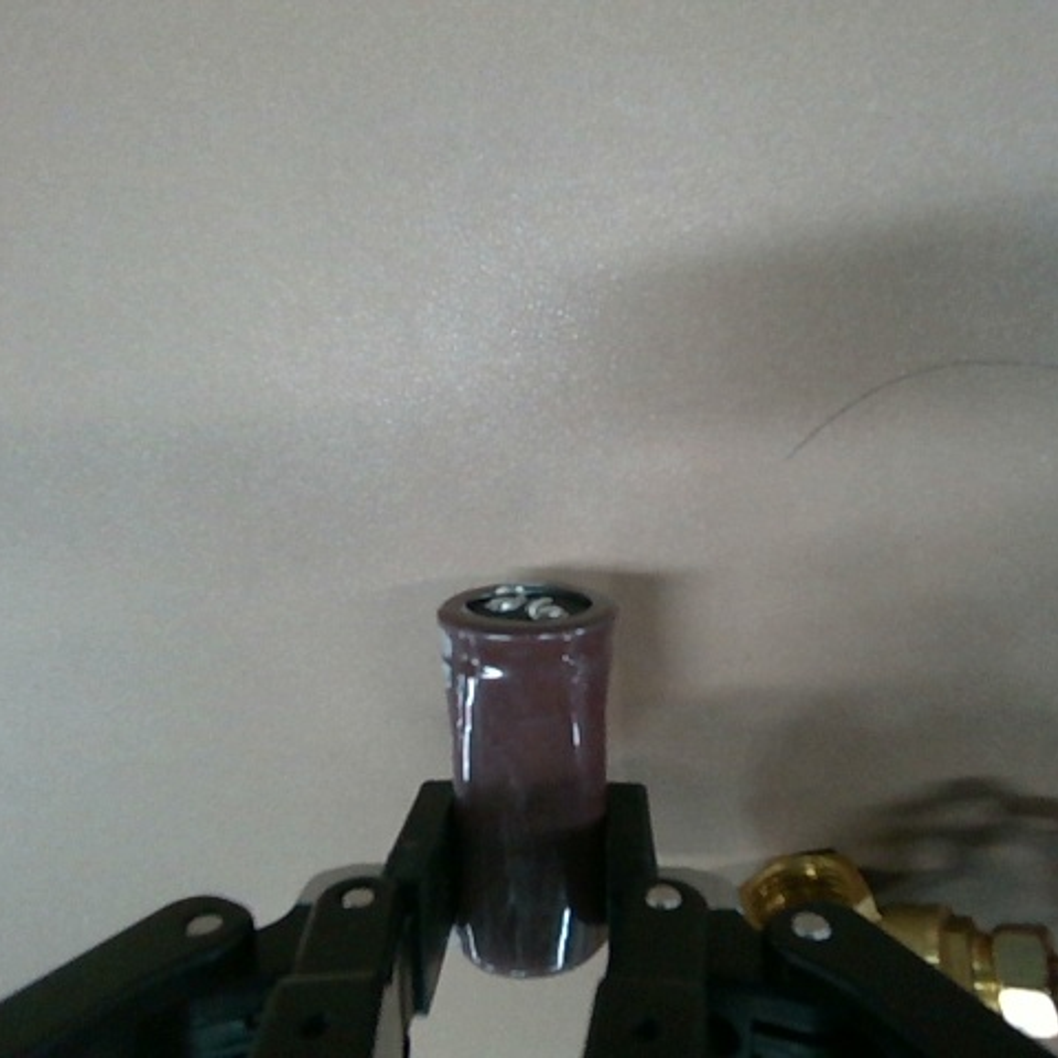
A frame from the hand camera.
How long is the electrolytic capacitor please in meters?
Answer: 0.066
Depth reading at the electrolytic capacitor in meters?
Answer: 0.135
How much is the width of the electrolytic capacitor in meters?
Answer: 0.025
